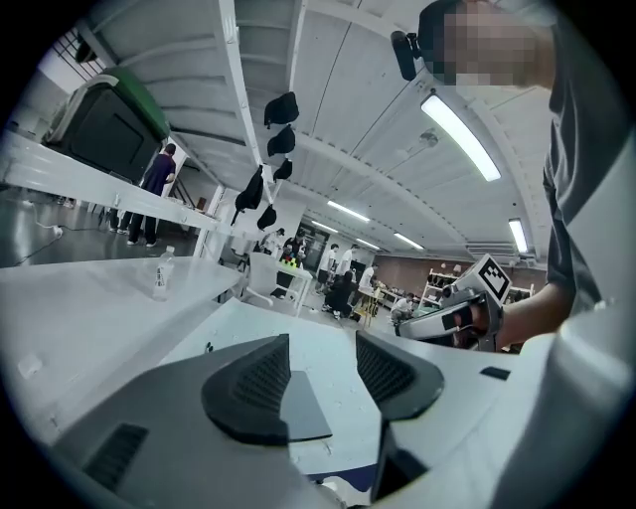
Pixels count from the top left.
**Of the two, the spot at pixel (322, 378) and the spot at pixel (339, 205), which one is farther back?**
the spot at pixel (339, 205)

**The spot at pixel (193, 176) and the spot at pixel (297, 153): which is further from the camera?**
the spot at pixel (193, 176)

**which one is more distant the spot at pixel (325, 234) or the spot at pixel (251, 354)**
the spot at pixel (325, 234)

